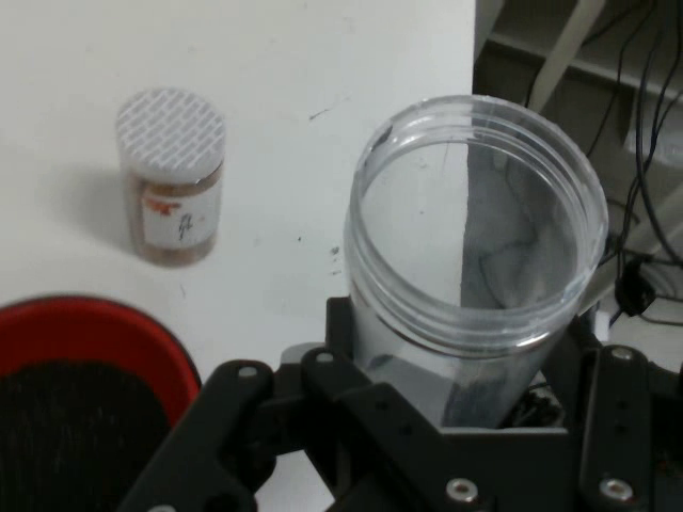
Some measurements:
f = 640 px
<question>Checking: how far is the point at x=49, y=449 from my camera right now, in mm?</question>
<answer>357 mm</answer>
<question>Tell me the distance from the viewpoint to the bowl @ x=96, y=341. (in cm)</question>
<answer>39.8 cm</answer>
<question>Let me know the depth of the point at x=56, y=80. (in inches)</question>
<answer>21.1 in</answer>
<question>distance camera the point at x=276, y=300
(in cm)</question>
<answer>47.5 cm</answer>
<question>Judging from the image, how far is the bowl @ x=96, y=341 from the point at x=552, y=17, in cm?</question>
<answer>116.9 cm</answer>
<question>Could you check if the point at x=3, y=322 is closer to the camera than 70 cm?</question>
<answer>yes</answer>
